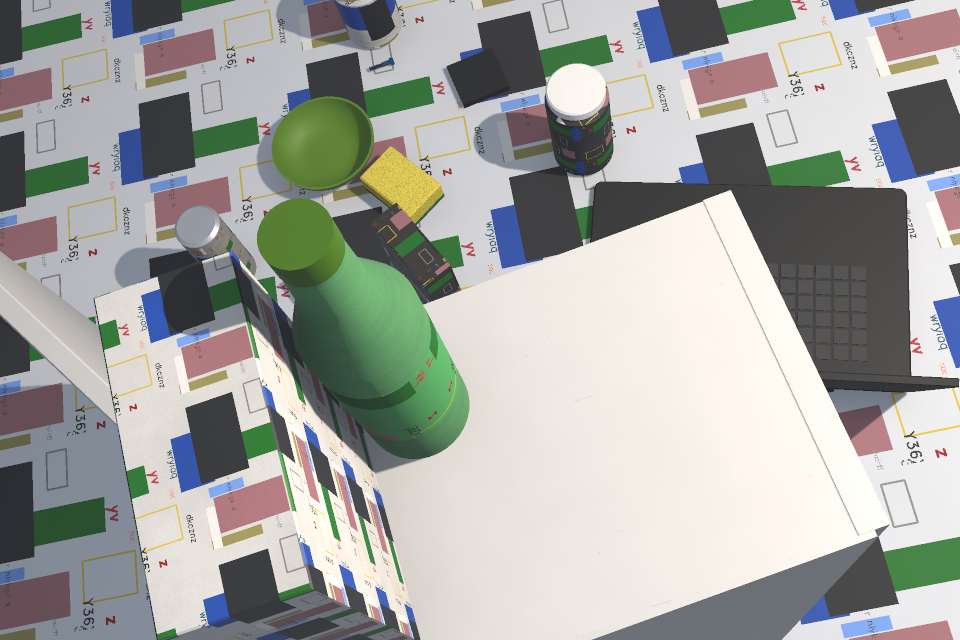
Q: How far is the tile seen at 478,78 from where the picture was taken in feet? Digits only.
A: 4.8
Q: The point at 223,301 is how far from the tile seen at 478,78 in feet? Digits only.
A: 3.4
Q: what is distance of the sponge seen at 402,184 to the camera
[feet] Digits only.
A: 4.6
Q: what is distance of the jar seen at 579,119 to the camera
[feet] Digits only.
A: 4.2
